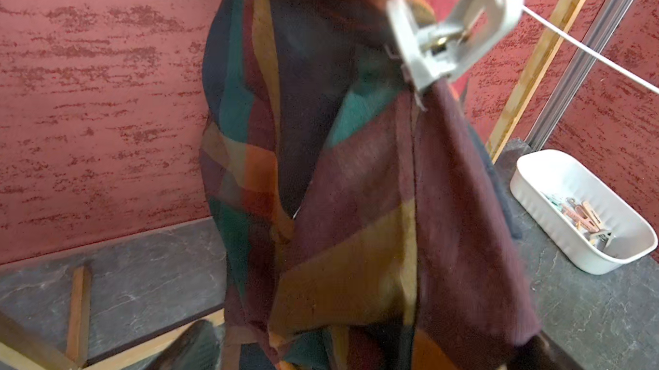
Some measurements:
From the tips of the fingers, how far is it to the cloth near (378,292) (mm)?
23 millimetres

